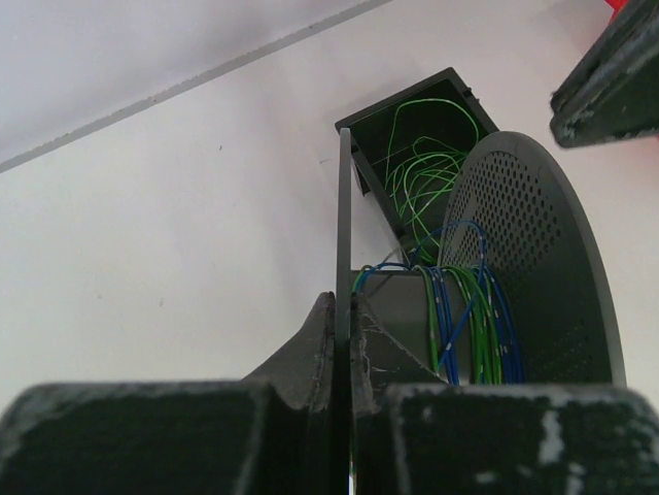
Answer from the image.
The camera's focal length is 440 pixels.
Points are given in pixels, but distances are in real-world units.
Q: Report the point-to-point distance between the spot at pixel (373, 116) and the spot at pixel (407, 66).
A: 6in
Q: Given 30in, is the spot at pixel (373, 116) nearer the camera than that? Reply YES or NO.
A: YES
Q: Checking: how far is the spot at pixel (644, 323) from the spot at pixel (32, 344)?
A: 23in
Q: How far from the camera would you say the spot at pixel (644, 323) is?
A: 14in
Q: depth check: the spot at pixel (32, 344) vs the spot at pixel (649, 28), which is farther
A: The spot at pixel (32, 344)
